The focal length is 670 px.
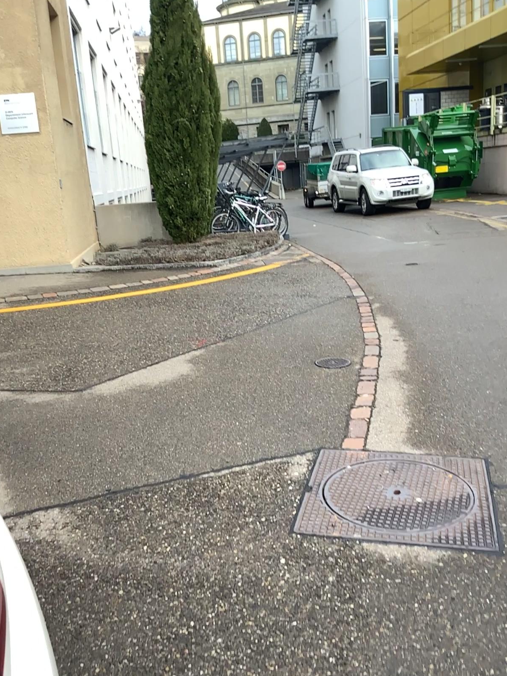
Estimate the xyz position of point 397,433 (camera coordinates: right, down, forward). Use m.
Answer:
(0.78, 0.52, 3.65)

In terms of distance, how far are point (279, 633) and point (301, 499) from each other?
860mm

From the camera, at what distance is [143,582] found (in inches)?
96.9

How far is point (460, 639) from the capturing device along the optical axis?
2.11m

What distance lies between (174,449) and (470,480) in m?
1.48

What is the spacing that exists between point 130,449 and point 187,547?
3.27 ft

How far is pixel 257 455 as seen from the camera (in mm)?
3429

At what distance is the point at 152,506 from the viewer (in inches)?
118

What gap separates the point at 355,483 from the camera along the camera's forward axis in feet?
10.2

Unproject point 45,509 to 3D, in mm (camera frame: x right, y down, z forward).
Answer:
(-934, 770, 3007)

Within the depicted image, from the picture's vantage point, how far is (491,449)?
134 inches

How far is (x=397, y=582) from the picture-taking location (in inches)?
94.3

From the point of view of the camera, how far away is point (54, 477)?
328cm

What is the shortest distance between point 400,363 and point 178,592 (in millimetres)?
2700

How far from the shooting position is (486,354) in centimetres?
466

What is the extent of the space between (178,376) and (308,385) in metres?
0.96

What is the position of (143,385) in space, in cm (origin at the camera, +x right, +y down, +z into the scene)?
(-74, 32, 452)
